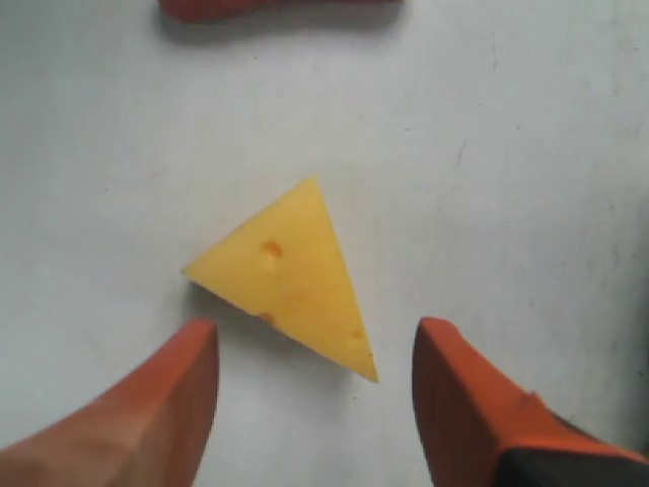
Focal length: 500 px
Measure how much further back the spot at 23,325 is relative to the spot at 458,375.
8.8 cm
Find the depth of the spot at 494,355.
20.7 cm
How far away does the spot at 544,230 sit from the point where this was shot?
21.1 cm
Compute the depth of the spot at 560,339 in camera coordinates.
21.2 cm
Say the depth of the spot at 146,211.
18.6 cm
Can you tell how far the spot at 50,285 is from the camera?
18.0 cm
